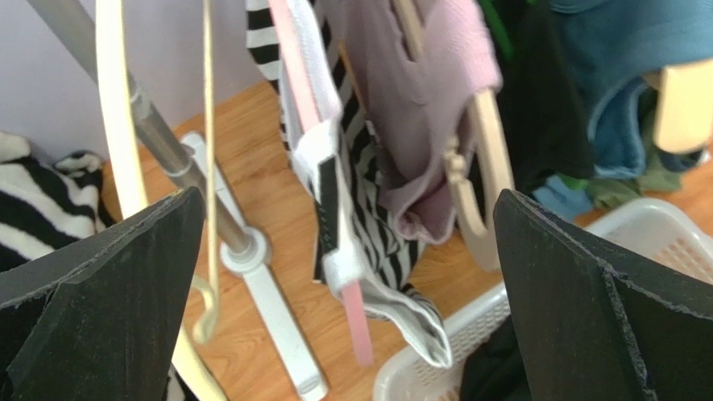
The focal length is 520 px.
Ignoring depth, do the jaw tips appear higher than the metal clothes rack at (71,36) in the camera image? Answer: no
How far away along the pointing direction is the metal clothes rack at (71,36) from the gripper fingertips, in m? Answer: about 0.133m
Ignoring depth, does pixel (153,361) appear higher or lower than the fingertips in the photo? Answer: lower
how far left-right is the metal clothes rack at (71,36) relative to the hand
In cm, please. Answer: 14.8cm to the left
